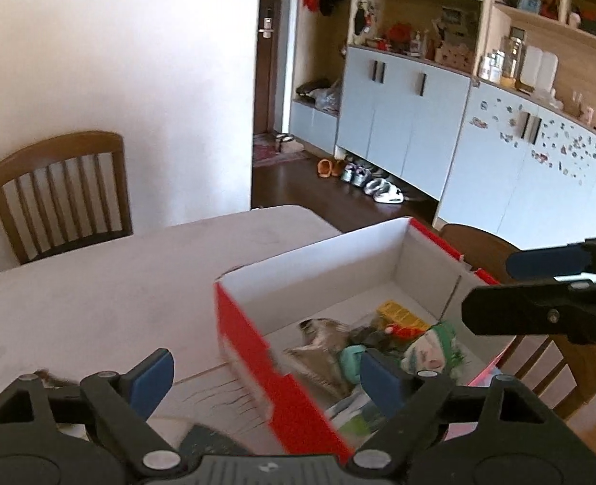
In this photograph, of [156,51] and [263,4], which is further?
[263,4]

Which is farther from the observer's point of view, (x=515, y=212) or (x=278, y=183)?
(x=278, y=183)

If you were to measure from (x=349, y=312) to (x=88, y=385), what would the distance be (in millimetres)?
412

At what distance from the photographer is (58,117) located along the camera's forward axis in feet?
2.956

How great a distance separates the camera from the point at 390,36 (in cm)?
230.4

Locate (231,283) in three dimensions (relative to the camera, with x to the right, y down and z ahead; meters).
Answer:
(-0.065, 0.040, 0.345)

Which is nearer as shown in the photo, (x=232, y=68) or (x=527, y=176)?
(x=232, y=68)

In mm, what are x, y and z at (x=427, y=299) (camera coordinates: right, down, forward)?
(184, 78, 479)

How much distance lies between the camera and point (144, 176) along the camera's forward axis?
120.8 cm

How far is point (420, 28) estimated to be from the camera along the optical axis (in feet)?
7.012

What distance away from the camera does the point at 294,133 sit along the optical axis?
3.171 m

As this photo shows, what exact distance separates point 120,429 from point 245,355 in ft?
0.876

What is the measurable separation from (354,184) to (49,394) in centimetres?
260.6

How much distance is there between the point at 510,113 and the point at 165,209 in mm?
1750

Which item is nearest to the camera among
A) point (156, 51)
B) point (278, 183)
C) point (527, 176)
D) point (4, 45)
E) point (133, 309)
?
point (133, 309)

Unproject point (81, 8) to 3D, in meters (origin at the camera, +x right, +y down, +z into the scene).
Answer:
(-0.623, -0.727, 0.761)

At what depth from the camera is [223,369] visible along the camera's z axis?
0.377 m

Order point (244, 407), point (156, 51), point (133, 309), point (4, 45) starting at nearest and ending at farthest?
point (244, 407) < point (133, 309) < point (4, 45) < point (156, 51)

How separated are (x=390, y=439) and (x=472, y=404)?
0.035 metres

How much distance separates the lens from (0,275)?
437mm

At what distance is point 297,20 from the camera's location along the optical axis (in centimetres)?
263.8

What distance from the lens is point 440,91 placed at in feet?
6.180

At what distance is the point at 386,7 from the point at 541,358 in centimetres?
264.4
